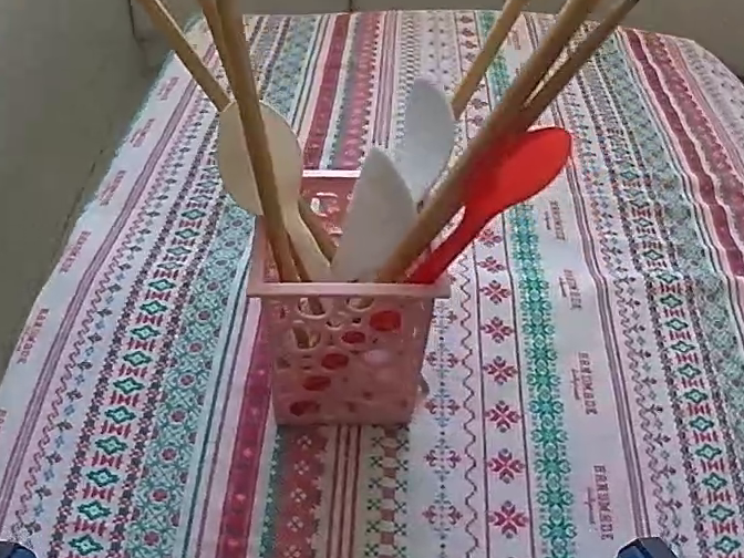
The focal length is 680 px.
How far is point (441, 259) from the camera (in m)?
0.25
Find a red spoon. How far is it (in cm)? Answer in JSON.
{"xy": [519, 173], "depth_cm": 22.7}
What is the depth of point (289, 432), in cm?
33.7
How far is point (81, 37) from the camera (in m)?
0.91
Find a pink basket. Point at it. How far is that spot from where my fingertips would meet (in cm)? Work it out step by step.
Where the fingertips would meet: at (328, 527), depth: about 13.1 cm
Pink basket: at (340, 343), depth: about 28.8 cm
Ahead = object depth - fingertip depth = 28.8 - 13.1 = 15.7 cm
Right of the fingertips: about 0.5 cm
Down from the fingertips: about -3.7 cm
Distance = sqrt(ahead^2 + right^2 + down^2) = sqrt(15.7^2 + 0.5^2 + (-3.7)^2) = 16.1 cm
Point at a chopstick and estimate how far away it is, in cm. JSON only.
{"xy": [513, 3], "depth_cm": 26.4}
